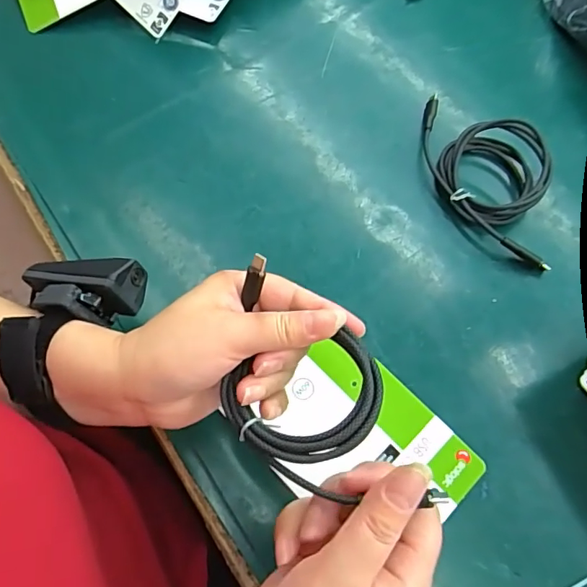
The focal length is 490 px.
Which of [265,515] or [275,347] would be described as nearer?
[275,347]

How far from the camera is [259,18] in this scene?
46.3 centimetres

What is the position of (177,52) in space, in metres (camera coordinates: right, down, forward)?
(-0.106, -0.222, 0.452)

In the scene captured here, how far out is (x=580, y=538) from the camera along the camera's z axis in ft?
0.970

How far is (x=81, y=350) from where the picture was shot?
258 mm

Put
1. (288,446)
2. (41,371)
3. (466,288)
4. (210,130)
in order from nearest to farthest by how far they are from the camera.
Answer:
(288,446) < (41,371) < (466,288) < (210,130)

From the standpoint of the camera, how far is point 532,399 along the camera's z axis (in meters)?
0.329

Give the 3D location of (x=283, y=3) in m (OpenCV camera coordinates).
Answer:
(-0.009, -0.277, 0.469)

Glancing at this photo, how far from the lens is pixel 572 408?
12.80 inches

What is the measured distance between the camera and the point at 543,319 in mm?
351

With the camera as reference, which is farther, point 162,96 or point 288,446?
point 162,96

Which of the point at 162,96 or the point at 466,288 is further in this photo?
the point at 162,96

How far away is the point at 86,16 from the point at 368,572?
503 millimetres

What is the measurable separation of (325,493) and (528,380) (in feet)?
0.602

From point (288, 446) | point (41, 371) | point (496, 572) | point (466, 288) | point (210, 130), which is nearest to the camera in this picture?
point (288, 446)

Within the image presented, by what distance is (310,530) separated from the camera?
0.229m

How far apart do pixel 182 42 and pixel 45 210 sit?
0.204 metres

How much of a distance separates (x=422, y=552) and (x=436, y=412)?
0.403 feet

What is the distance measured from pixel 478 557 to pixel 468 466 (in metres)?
0.051

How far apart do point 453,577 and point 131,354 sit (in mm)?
227

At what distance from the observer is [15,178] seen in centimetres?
39.8

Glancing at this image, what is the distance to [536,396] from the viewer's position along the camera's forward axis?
12.98 inches

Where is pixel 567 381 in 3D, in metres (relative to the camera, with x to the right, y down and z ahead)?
(0.186, 0.060, 0.333)
